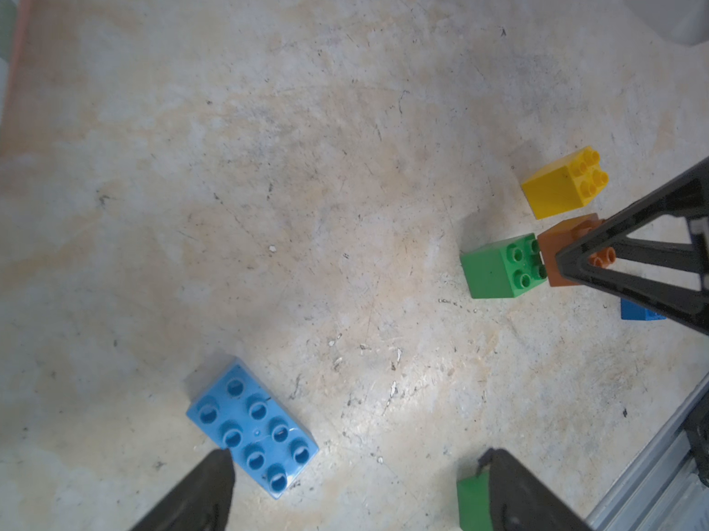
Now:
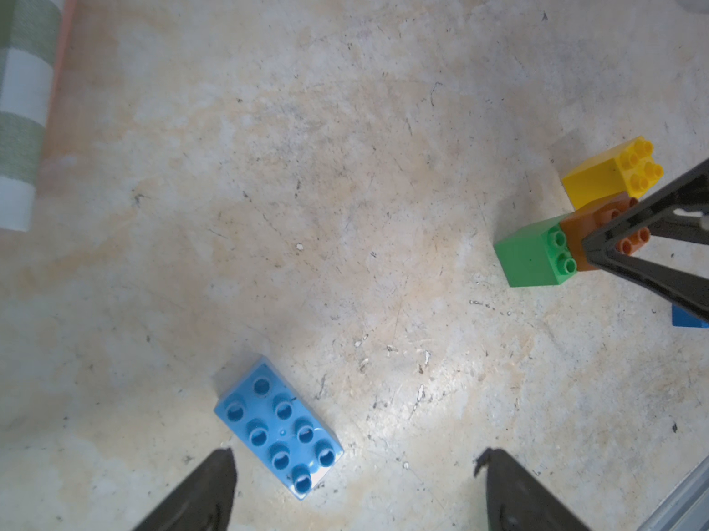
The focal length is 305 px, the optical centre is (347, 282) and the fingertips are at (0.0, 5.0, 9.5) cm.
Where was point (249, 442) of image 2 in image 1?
[223, 444]
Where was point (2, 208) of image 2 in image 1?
out of view
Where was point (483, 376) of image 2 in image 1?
[452, 371]
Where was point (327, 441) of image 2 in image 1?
[302, 439]
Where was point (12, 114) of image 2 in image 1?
out of view
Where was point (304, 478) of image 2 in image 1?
[280, 477]
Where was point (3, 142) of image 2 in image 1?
out of view
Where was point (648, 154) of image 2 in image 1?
[596, 163]
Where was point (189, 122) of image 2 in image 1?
[156, 123]
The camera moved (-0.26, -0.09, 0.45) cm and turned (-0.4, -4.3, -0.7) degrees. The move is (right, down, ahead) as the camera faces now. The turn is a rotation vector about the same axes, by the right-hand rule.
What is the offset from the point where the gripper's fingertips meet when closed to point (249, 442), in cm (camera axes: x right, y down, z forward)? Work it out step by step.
In image 1: (223, 444)
Lens distortion: small
Without the rotation = (223, 444) rotated by (0.4, 4.3, 0.7) degrees = (247, 436)
Shift in y = 436 - 442 = -6 px, too small to triangulate
Depth ~ 14.5 cm
Right of the camera ~ -4.7 cm
Down from the camera ~ 7.1 cm
From the fingertips = (right, down, depth) - fingertips = (-4.7, 7.1, 14.5) - (0.0, 5.0, 9.5) = (-4.7, 2.1, 5.0) cm
Is that point where the fingertips would close? no
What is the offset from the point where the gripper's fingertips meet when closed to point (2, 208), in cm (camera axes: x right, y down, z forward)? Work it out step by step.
In image 1: out of view, so can't triangulate
Depth ~ 11.4 cm
Right of the camera ~ -13.0 cm
Down from the camera ~ -2.6 cm
From the fingertips = (right, down, depth) - fingertips = (-13.0, -2.6, 11.4) - (0.0, 5.0, 9.5) = (-13.0, -7.6, 1.9) cm
Is that point where the fingertips would close? no
